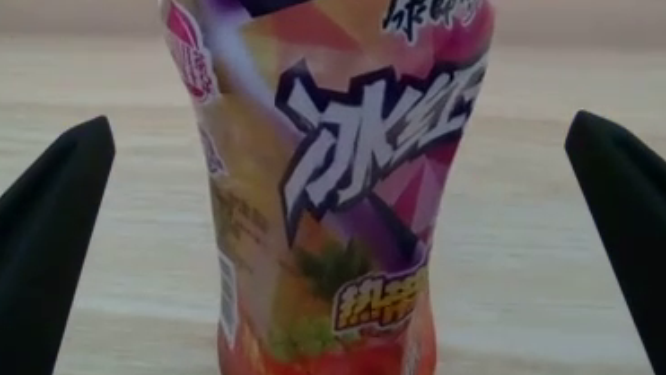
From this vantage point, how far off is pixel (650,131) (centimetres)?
Maybe 29.8 cm.
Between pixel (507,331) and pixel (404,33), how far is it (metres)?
Approximately 0.157 m.
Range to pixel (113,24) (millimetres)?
It's about 399 mm away.
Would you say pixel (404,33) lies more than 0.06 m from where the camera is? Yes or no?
yes
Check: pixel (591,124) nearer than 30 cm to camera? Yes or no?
yes
